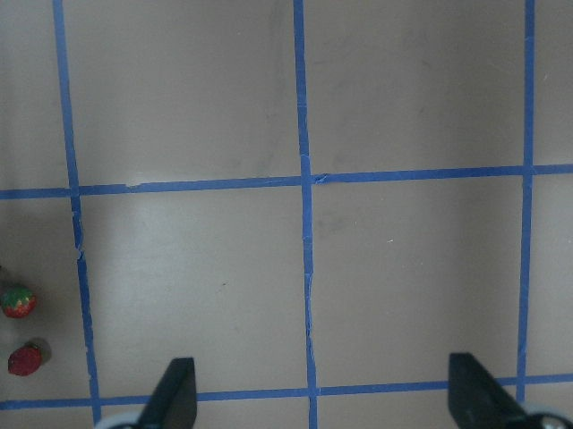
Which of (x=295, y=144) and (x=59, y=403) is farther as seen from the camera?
(x=59, y=403)

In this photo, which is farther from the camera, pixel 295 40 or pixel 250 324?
pixel 250 324

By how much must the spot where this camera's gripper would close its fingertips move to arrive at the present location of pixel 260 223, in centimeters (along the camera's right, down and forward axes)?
(-4.1, -4.9, 28.3)

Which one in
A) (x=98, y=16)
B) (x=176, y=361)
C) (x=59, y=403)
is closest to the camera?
(x=176, y=361)

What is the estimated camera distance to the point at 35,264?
445 mm

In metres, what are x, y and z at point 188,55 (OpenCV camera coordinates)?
(-0.101, -0.162, 0.421)

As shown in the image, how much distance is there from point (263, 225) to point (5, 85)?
11.80 inches

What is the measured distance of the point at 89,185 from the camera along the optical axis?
1.431 feet

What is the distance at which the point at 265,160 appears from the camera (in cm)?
43.6

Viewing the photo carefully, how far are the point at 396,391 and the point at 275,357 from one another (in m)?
0.142

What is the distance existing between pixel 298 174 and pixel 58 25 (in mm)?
284

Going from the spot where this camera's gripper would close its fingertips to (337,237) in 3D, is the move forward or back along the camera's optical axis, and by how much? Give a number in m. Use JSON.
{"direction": "forward", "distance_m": 0.286}

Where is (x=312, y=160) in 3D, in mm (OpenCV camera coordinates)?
(26, -58, 436)

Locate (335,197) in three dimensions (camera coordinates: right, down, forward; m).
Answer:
(0.050, -0.020, 0.441)

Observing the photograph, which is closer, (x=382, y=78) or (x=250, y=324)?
(x=382, y=78)

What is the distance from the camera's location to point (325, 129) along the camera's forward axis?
0.432 metres

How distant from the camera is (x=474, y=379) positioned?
12.6cm

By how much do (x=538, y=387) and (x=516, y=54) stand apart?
1.207ft

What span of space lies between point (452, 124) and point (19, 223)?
46.8 centimetres

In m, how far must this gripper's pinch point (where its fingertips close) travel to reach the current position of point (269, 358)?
0.320

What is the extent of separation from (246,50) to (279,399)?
14.92 inches

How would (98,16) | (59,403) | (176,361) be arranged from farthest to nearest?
1. (59,403)
2. (98,16)
3. (176,361)

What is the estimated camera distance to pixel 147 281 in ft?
1.475

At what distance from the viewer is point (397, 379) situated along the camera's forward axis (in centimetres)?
46.7

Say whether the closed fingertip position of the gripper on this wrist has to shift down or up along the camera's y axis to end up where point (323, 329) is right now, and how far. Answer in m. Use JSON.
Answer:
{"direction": "down", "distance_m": 0.068}

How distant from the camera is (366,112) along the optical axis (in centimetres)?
43.0

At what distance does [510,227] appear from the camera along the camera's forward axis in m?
0.448
